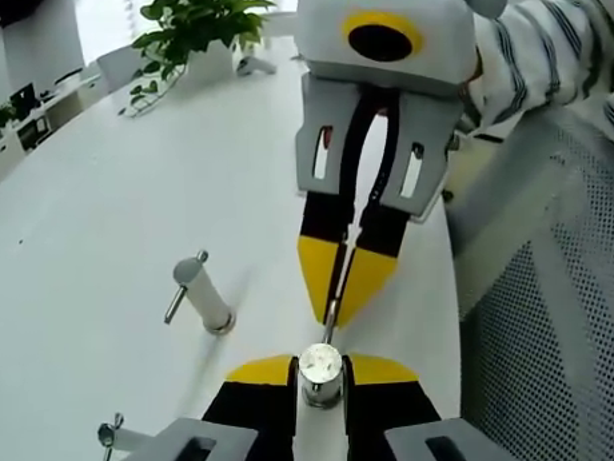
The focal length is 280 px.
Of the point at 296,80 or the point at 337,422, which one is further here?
the point at 296,80

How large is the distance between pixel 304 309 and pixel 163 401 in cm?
12.8

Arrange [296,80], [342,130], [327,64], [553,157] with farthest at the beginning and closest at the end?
[296,80] → [553,157] → [342,130] → [327,64]

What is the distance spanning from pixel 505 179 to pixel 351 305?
0.20 metres

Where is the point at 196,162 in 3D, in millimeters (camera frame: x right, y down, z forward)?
(-155, -96, 369)

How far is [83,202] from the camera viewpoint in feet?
1.07

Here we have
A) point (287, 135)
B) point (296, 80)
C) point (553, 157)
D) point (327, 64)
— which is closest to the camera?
point (327, 64)

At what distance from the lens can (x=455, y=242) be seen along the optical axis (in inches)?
10.76

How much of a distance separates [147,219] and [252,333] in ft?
0.63

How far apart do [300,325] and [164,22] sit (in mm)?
883

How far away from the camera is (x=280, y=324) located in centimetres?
19.7

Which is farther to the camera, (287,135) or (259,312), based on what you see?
(287,135)

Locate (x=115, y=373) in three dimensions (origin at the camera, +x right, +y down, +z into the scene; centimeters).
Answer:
(-15.1, 11.1, 16.2)

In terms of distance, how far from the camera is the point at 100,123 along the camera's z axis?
0.60 metres

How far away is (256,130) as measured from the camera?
42.7 cm

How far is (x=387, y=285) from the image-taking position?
8.52 inches

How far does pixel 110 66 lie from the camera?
2.940 feet

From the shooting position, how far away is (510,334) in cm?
17.2

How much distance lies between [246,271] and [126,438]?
16.4cm

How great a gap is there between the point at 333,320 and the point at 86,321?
0.750ft

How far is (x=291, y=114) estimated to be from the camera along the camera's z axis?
1.543 ft

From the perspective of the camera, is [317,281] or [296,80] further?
[296,80]

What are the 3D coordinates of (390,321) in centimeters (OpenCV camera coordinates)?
(6.1, 6.7, 19.4)
